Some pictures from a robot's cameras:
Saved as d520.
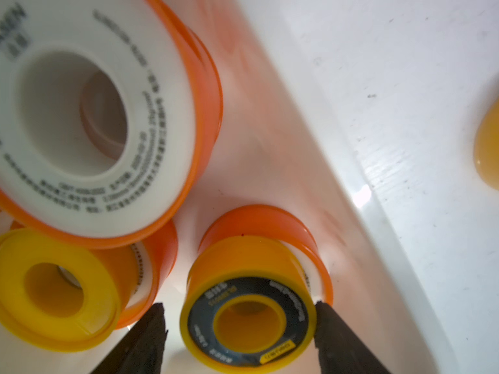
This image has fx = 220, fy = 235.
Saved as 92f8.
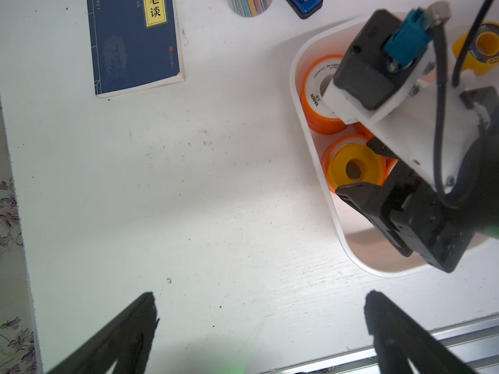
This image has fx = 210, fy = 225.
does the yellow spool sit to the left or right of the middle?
right

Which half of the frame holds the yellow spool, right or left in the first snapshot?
left

